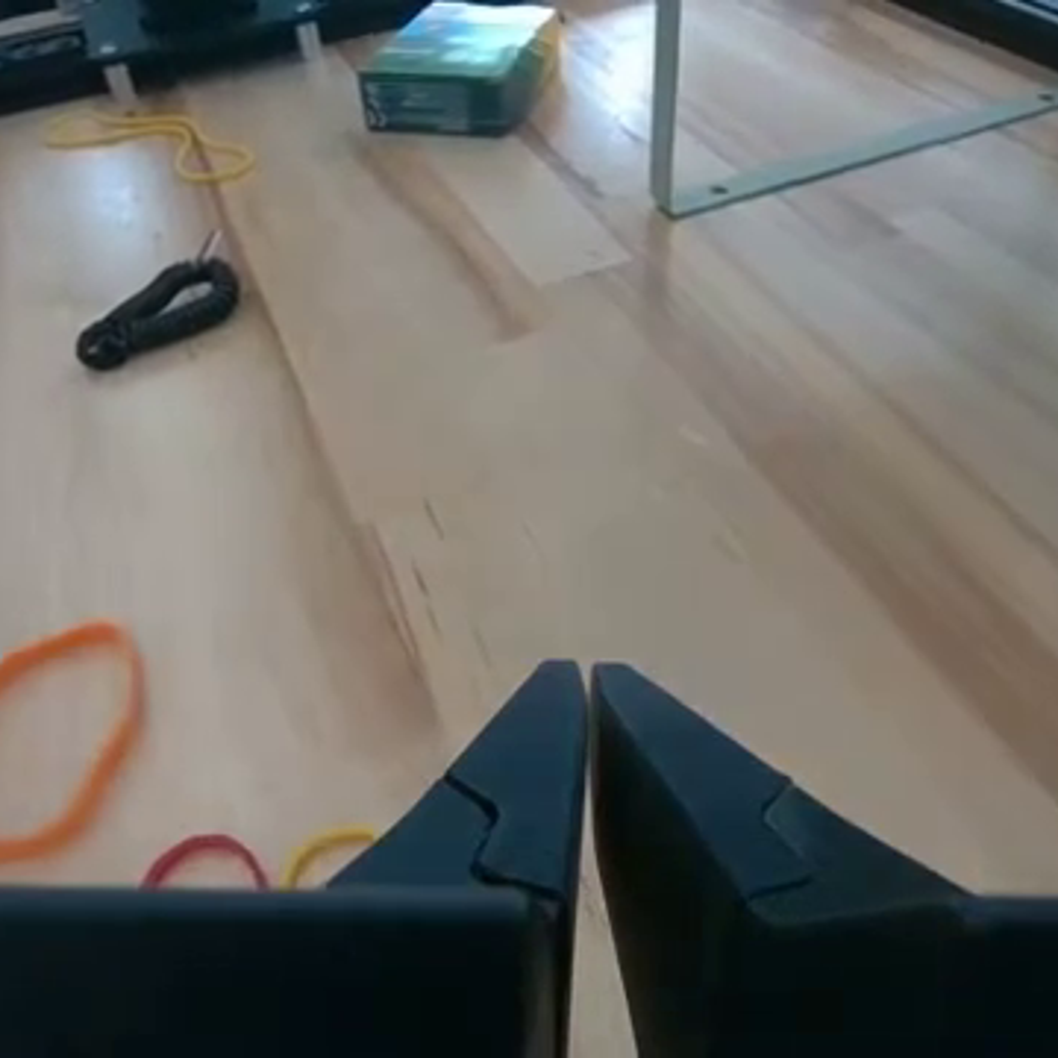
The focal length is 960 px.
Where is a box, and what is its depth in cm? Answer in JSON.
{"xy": [459, 74], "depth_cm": 43.4}
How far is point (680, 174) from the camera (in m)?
0.406
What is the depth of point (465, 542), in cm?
26.5
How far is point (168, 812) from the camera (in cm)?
21.3
